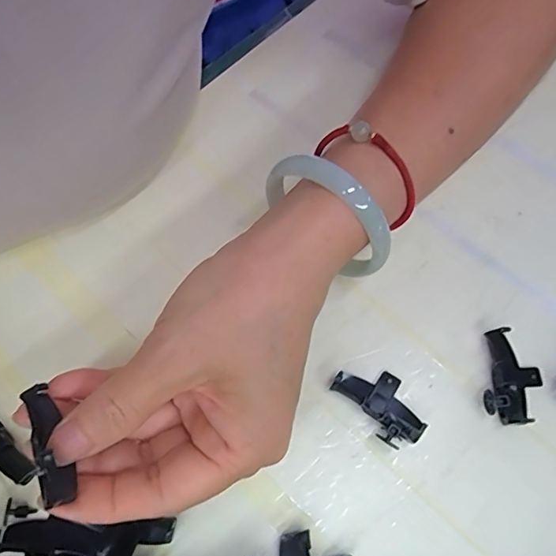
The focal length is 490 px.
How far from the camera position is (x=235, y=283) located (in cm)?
16.7

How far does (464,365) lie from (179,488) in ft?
0.450

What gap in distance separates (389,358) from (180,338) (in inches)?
4.26

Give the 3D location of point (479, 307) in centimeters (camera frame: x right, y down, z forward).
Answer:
(9.5, 1.4, 23.9)

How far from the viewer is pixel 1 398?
21.2cm

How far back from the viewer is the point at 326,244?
18.2cm

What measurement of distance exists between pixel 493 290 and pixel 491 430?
0.219 ft

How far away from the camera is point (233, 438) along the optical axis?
16.2cm

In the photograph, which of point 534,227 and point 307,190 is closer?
point 307,190

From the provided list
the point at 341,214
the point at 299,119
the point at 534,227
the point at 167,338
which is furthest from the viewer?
the point at 299,119

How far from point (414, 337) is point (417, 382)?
0.021m

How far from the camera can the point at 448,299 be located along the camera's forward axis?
0.242 m

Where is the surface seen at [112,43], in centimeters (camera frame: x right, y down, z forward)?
(-6.1, -8.6, 18.2)

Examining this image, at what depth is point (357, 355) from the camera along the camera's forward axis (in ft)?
0.741

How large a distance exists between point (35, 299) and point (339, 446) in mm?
159

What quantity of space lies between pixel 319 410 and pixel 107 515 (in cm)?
9.7

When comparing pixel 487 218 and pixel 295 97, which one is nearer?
pixel 487 218

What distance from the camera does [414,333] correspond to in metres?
0.232

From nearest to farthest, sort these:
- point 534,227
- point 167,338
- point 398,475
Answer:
point 167,338
point 398,475
point 534,227

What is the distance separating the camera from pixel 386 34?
0.304 m

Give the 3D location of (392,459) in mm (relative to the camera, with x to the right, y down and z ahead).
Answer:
(48, 77, 207)

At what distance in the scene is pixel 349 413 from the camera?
0.706ft

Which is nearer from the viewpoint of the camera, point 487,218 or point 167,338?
point 167,338
